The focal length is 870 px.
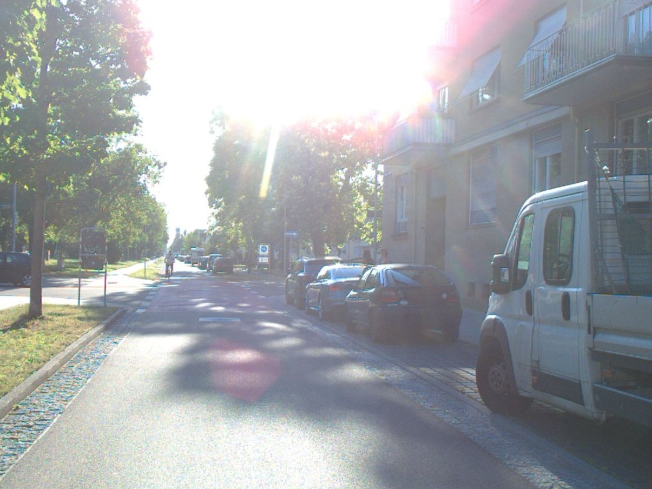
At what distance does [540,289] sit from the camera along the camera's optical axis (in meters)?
7.97

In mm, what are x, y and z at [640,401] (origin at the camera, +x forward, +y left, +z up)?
(6226, -2182, -1043)

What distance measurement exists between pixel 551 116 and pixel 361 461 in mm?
15214

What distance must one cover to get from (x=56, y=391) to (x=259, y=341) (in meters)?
6.21

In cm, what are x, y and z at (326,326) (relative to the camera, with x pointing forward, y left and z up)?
(2012, -1, -180)

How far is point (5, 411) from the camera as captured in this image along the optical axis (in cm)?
805

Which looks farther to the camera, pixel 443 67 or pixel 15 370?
pixel 443 67

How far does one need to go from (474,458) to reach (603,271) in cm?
172

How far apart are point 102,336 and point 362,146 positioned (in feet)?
132

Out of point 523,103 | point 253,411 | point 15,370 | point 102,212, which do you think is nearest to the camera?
point 253,411

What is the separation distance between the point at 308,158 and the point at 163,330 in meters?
39.0

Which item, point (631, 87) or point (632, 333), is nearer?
point (632, 333)

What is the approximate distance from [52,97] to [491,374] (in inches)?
447

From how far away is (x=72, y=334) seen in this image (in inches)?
606

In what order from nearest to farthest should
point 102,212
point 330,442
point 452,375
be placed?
point 330,442, point 452,375, point 102,212

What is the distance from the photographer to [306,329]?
61.2 feet

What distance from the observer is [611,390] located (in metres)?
6.63

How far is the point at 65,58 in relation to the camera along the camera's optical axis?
16.2 meters

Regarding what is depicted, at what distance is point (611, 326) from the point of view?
6.58 meters

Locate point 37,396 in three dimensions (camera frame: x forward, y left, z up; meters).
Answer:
(9.27, 3.13, -1.57)

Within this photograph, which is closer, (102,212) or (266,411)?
(266,411)

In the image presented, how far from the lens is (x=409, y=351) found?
14.7m

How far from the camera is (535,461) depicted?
7.09 meters
